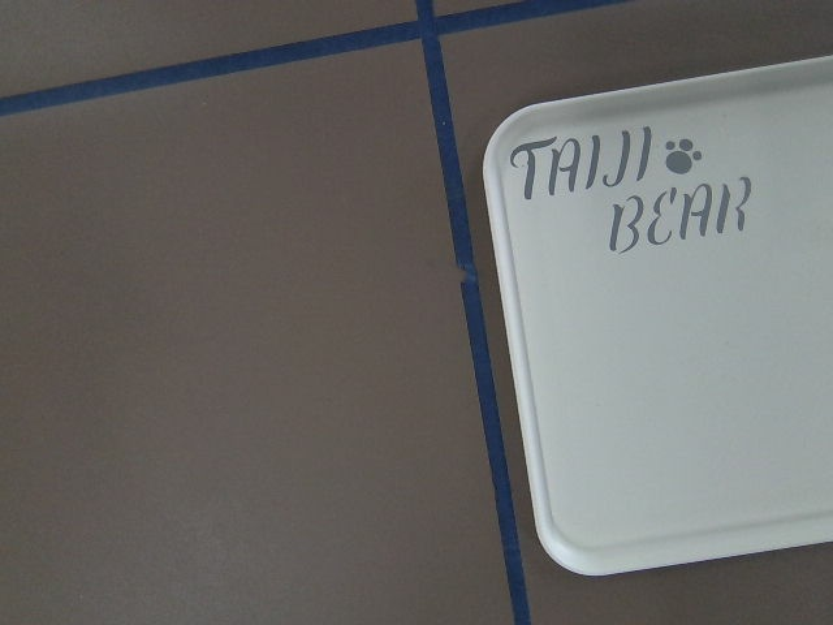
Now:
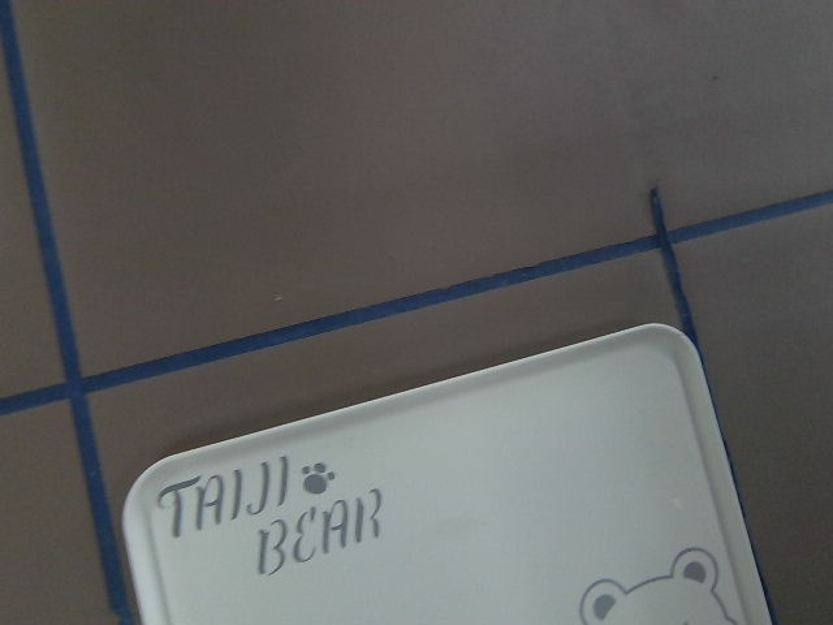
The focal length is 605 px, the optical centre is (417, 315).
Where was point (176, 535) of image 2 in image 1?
[527, 197]
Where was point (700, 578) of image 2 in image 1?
out of view
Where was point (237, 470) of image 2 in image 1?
[596, 136]
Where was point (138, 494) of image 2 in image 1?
[496, 145]
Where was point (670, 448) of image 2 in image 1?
out of view
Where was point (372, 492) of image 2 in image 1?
[742, 180]
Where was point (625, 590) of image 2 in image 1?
out of view
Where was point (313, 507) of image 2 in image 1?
[673, 187]
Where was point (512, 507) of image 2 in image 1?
out of view
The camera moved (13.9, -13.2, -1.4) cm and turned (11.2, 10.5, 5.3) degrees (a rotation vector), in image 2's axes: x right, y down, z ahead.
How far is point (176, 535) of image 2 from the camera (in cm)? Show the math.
Same point in image 1: (527, 197)
Lens distortion: small
Without the rotation = (527, 197) rotated by (-11.2, -10.5, -5.3) degrees = (408, 313)
Parallax in x = 408 - 176 = 232 px
Pixels from centre = 408 - 417 = -9 px
Depth = (focal length · move right - pixels from centre · move ahead) / parallax = (605 · 13.9 - (-9) · (-1.4)) / 232 = (8409.5 - 12.6) / 232 = 8396.9 / 232 = 36.2 cm
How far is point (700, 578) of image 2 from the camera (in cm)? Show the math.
Same point in image 1: out of view, so can't triangulate
Depth ≈ 41.3 cm
